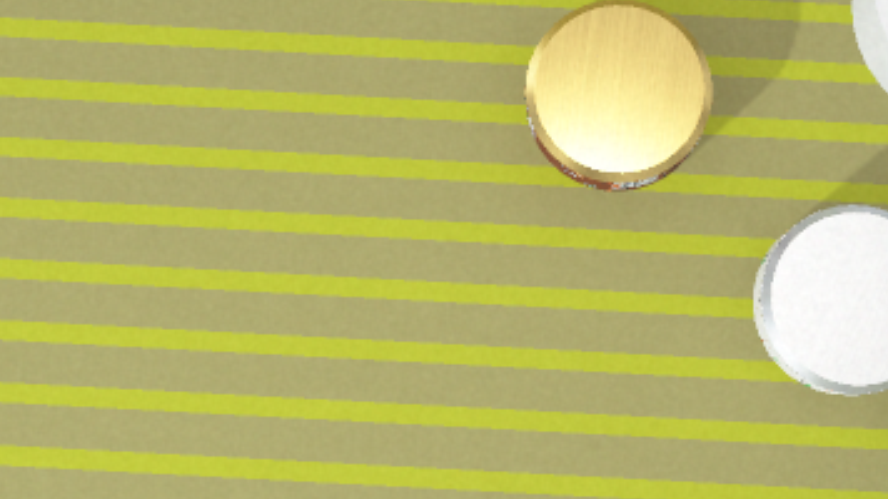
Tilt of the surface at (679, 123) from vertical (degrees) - 89°
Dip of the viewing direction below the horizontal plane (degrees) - 83°
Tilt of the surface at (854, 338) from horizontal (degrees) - 0°
